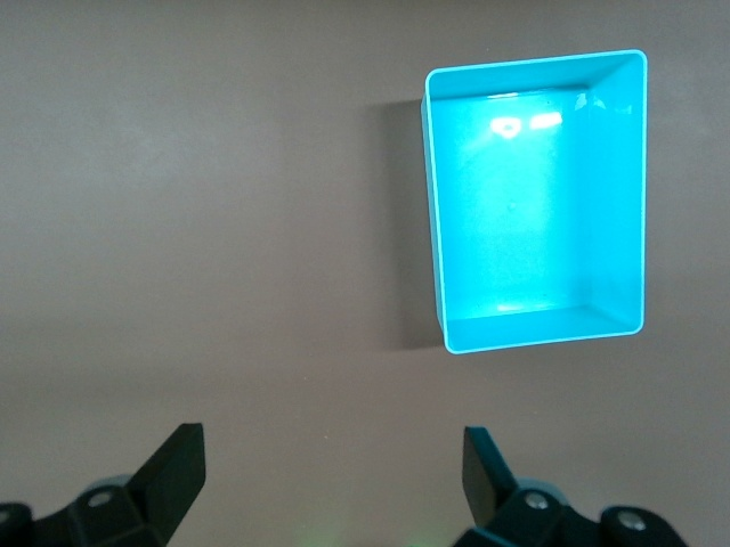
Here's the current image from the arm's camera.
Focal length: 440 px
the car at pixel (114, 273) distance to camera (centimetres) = Not in view.
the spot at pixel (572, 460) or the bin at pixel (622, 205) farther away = spot at pixel (572, 460)
